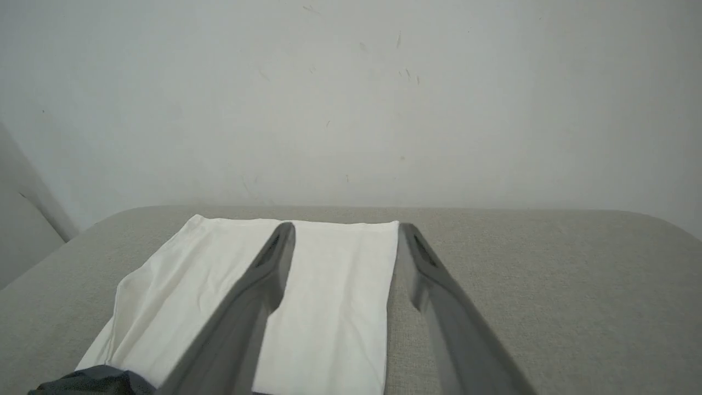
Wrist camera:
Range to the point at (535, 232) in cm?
Maybe 38.9 cm.

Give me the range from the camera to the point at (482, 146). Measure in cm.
53.1 cm or so.

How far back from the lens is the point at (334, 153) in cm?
Its depth is about 59.4 cm.

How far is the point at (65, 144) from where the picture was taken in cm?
I'd estimate 72.1 cm.

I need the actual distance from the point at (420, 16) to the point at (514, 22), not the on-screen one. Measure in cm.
I get 14.6 cm.

